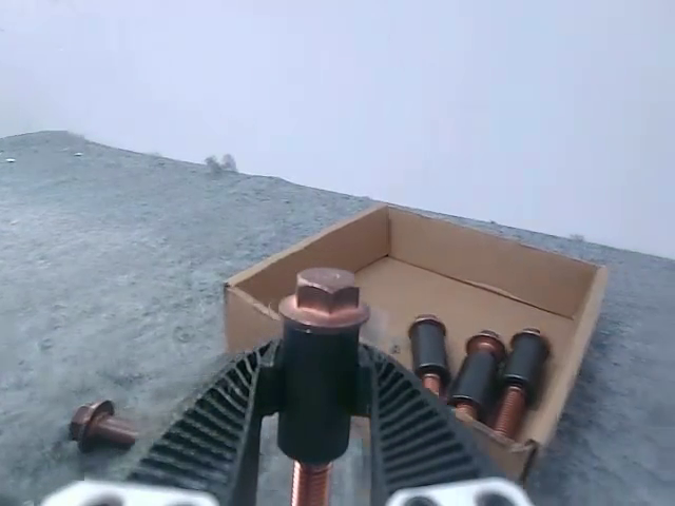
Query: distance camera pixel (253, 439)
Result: 9.2 cm
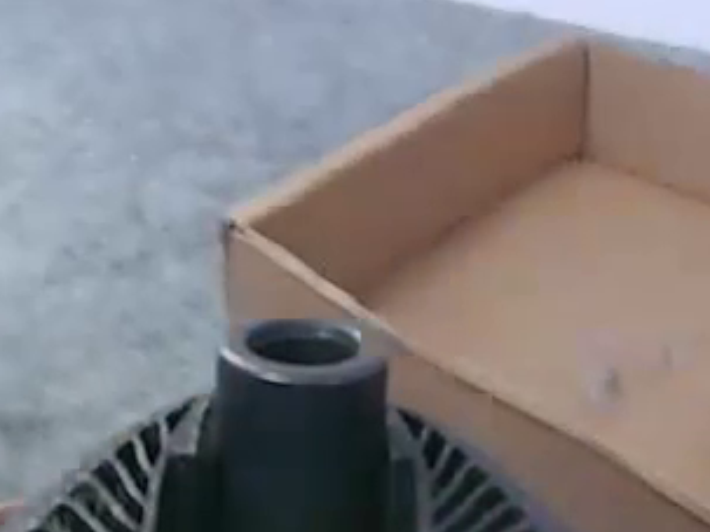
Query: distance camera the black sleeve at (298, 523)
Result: 11.2 cm
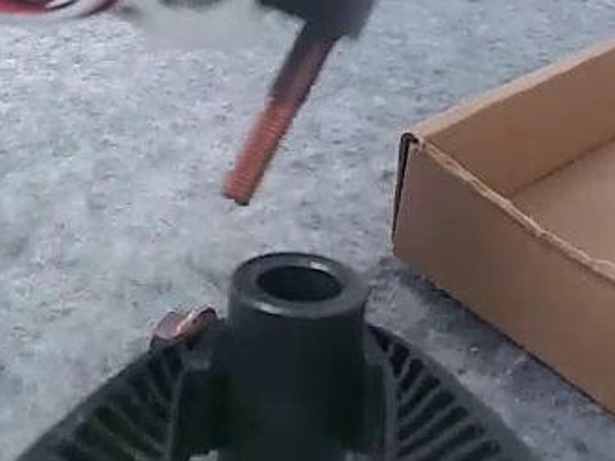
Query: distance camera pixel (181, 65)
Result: 34.7 cm
